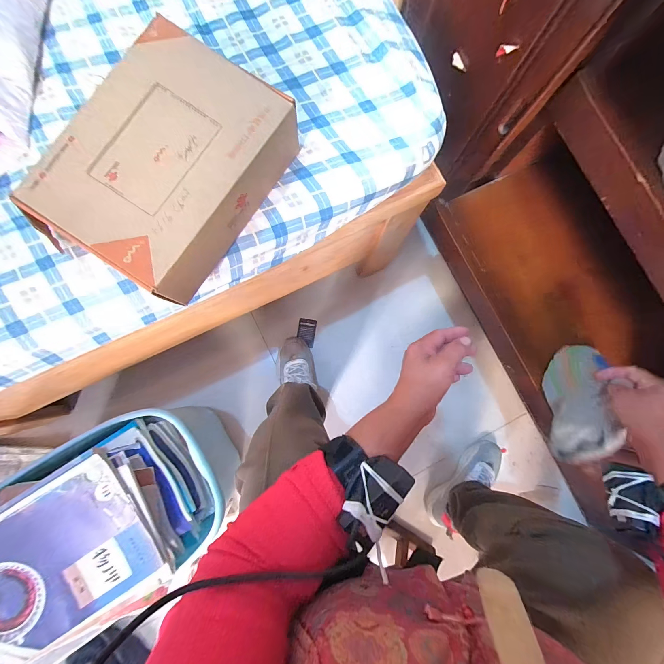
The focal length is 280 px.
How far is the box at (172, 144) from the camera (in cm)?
31.3
